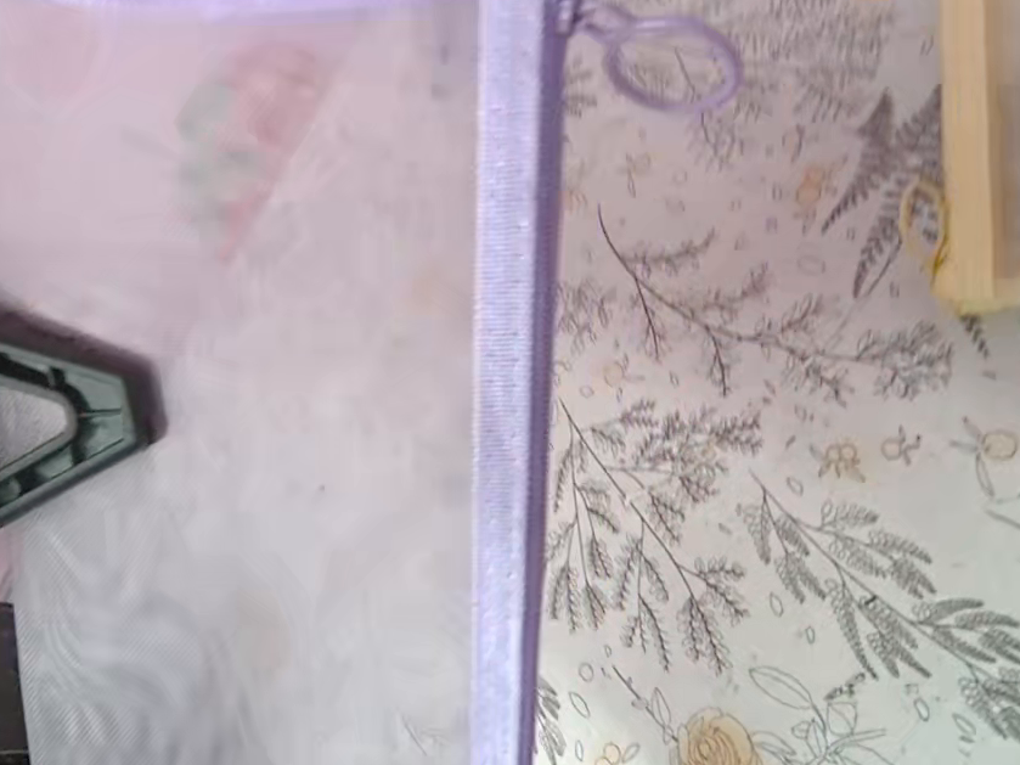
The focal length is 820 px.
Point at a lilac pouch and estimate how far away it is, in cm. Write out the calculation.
Position in the image: (248, 451)
Edges: (39, 513), (544, 484)
Size in pixels = √((544 - 39)² + (513 - 484)²) = 506 px
Actual size ≈ 9.2 cm
Depth = focal length · actual size / size in pixels = 820 · 9.2 / 506 = 14.9 cm
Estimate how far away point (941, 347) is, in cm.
25.3
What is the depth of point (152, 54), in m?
0.131
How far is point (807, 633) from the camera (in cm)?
25.7
